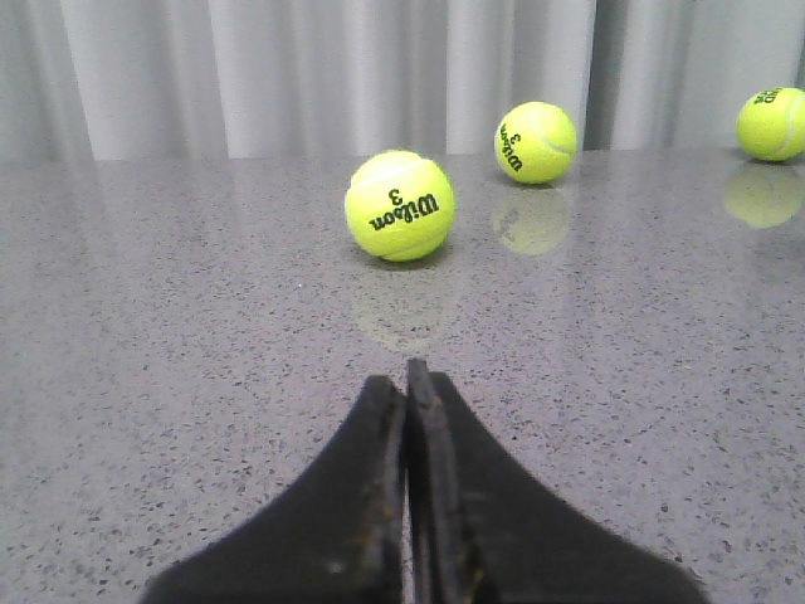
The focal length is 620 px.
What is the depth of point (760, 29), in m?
0.571
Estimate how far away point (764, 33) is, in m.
0.571
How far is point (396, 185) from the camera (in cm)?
33.7
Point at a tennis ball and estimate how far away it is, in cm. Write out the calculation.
Location: (398, 201)
Edges: (383, 257), (417, 154)
Size in the image = sqrt((417 - 383)^2 + (257 - 154)^2) = 108 px
Real size: about 6.1 cm
Distance = focal length * real size / size in the image = 620 * 6.1 / 108 = 35.0 cm
